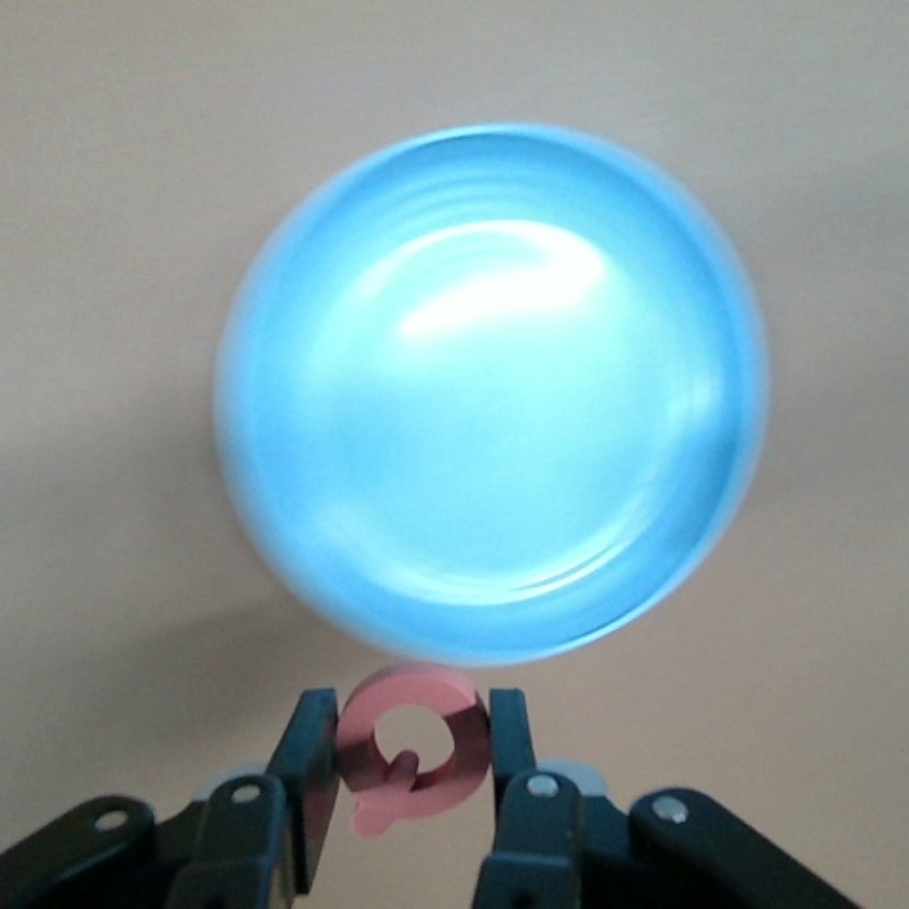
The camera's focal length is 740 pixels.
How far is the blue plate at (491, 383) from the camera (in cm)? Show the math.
Actual span ≈ 19.9 cm
Opposite edges: (490, 125), (490, 663)
Span in the image = 663 − 125 = 538 px
Distance = focal length × actual span / span in the image = 740 × 19.9 / 538 = 27.4 cm
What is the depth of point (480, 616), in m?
0.292
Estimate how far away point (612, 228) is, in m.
0.275
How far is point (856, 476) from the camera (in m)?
0.319
